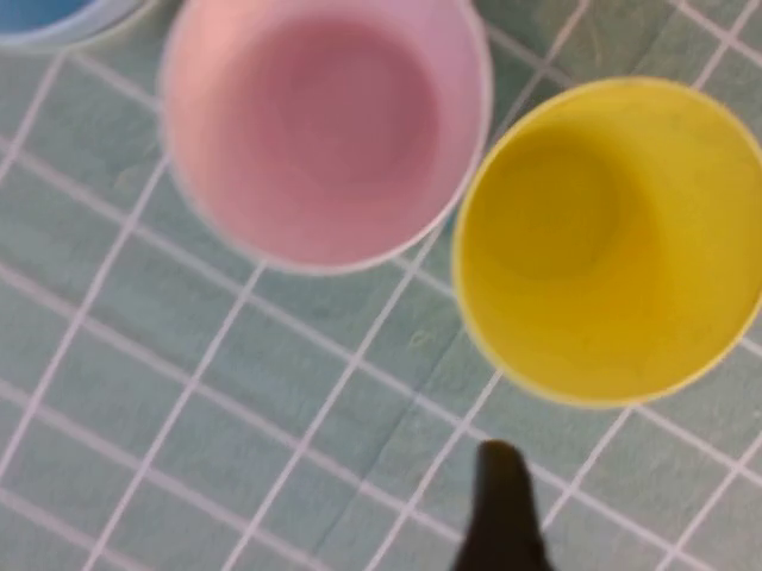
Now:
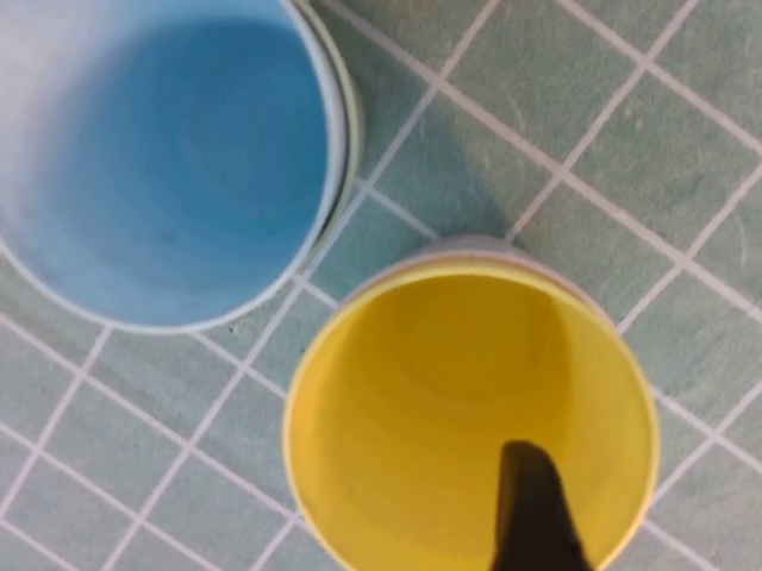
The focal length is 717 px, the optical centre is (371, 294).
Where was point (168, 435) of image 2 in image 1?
[54, 309]
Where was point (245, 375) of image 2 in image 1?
[127, 235]
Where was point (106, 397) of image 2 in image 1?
out of view
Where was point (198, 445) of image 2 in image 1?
[86, 316]
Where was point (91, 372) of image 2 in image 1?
out of view
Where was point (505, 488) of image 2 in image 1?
on the gripper
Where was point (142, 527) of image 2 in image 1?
[36, 412]
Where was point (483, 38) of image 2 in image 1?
out of view
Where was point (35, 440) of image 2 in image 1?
out of view
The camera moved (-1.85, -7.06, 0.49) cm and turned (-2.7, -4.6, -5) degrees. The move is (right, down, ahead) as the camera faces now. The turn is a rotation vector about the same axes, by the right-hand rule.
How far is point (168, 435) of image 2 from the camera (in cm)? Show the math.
Match in image 1: (54, 309)
Lens distortion: small
Without the rotation = (54, 309) rotated by (2.7, 4.6, 5) degrees = (122, 251)
Shift in y = 251 - 435 = -184 px
Pixels from centre = 251 - 294 = -43 px
Depth = (focal length · move down - pixels from centre · move ahead) / shift = (717 · (-7.06) - (-43) · 0.49) / (-184) = (-5062.02 - (-21.07)) / (-184) = -5040.95 / (-184) = 27.4 cm
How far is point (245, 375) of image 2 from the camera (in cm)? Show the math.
Match in image 1: (127, 235)
Lens distortion: small
Without the rotation = (127, 235) rotated by (2.7, 4.6, 5) degrees = (196, 184)
Shift in y = 184 - 375 = -191 px
Pixels from centre = 184 - 294 = -110 px
Depth = (focal length · move down - pixels from centre · move ahead) / shift = (717 · (-7.06) - (-110) · 0.49) / (-191) = (-5062.02 - (-53.9)) / (-191) = -5008.12 / (-191) = 26.2 cm
